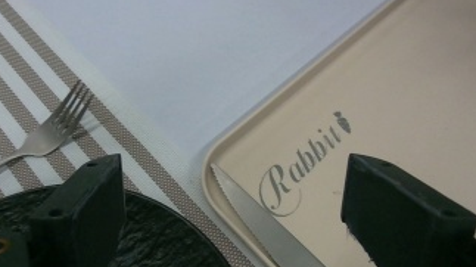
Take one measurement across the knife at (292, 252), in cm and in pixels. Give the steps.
Actual size ≈ 2.0 cm
Edges: (279, 266), (300, 244)
Size in pixels = sqrt((300 - 279)^2 + (266 - 244)^2) = 30 px
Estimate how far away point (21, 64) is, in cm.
26.0
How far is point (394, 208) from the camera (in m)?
0.078
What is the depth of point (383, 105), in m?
0.261
